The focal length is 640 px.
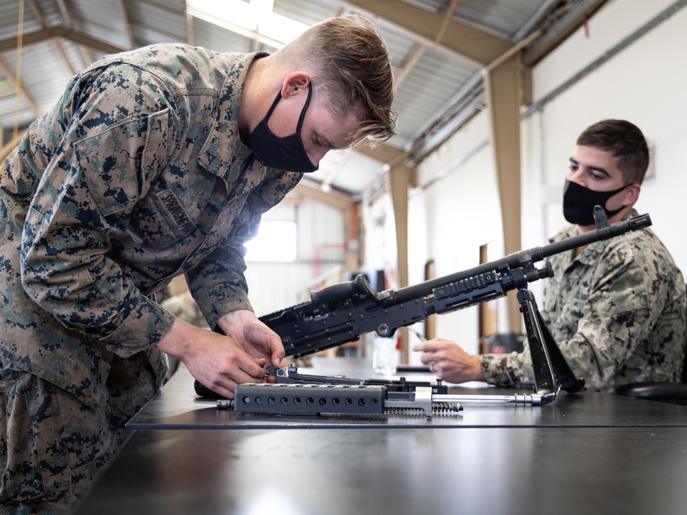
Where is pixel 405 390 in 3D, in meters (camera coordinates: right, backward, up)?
(0.11, -1.13, -0.23)

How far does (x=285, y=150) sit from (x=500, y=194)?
3.90 meters

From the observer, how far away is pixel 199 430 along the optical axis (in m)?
0.83

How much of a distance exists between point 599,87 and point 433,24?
1.40m

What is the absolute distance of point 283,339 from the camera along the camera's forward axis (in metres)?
1.53

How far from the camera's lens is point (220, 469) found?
598 millimetres

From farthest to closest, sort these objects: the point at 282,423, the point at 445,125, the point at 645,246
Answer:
1. the point at 445,125
2. the point at 645,246
3. the point at 282,423

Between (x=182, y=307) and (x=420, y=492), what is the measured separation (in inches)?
164

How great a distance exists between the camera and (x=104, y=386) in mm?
1202

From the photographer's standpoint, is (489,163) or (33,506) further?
(489,163)

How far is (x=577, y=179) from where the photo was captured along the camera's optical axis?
195 centimetres

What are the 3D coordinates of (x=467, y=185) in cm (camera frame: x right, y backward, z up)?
(132, -685, 77)

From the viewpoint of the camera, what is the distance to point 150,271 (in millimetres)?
1221

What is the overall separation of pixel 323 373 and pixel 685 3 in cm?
270

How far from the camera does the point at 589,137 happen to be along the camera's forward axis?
6.38ft

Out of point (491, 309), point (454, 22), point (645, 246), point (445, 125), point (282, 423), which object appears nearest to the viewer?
point (282, 423)

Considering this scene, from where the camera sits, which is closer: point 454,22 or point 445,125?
point 454,22

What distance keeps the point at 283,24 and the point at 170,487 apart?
5547mm

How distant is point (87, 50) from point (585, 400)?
8.37 metres

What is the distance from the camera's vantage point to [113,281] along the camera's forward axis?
1.03 m

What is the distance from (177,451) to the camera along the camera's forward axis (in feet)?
2.21

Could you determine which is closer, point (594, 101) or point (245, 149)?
point (245, 149)

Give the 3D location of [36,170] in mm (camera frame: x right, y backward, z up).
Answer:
(-546, -1142, 156)
